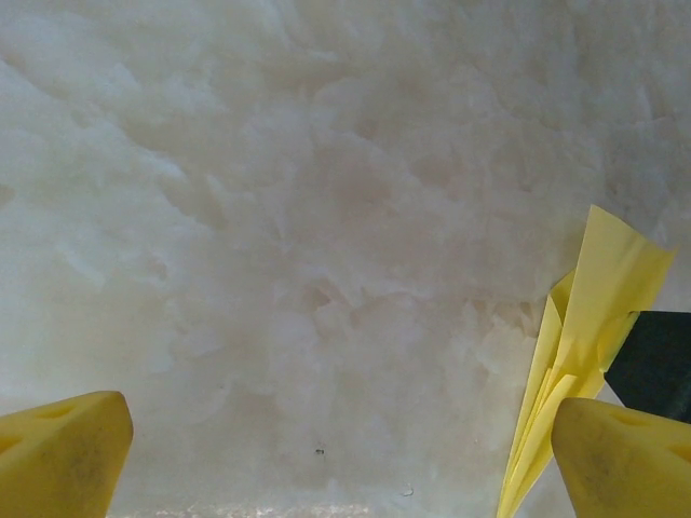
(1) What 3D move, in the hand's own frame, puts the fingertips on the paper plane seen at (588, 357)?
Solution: 15.9 centimeters right, 10.1 centimeters down and 14.8 centimeters forward
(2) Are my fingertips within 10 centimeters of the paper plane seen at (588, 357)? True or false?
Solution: False
